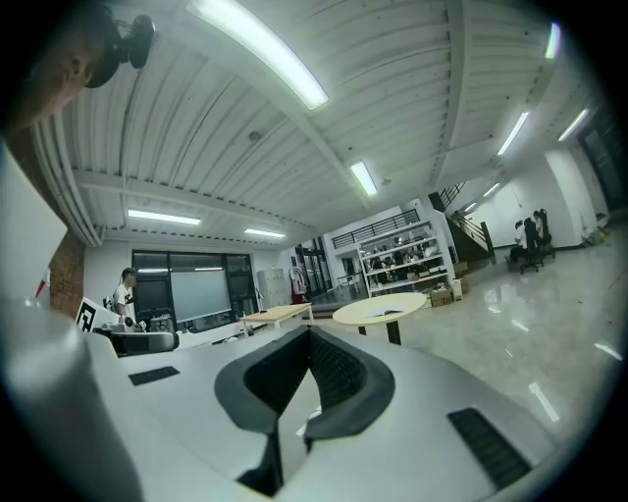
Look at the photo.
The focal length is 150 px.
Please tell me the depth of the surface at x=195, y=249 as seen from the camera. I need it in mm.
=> The surface at x=195, y=249 sits about 3644 millimetres away.
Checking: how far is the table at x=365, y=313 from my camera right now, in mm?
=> The depth is 1345 millimetres.
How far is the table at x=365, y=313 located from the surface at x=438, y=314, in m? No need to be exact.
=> Just about 2.02 metres.
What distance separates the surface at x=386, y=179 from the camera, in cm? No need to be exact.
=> About 228 centimetres from the camera.
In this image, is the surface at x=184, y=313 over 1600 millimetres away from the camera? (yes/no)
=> Yes
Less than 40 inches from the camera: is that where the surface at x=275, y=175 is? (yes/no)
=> No
